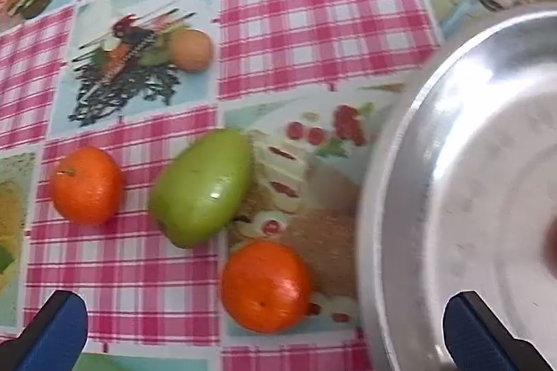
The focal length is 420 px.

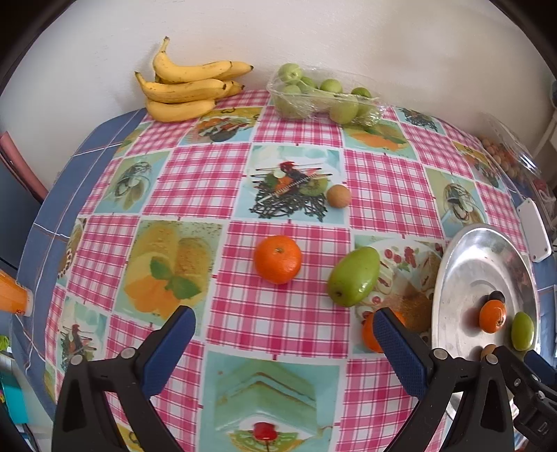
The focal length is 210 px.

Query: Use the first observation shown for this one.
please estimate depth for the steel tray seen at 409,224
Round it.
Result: 0.16 m
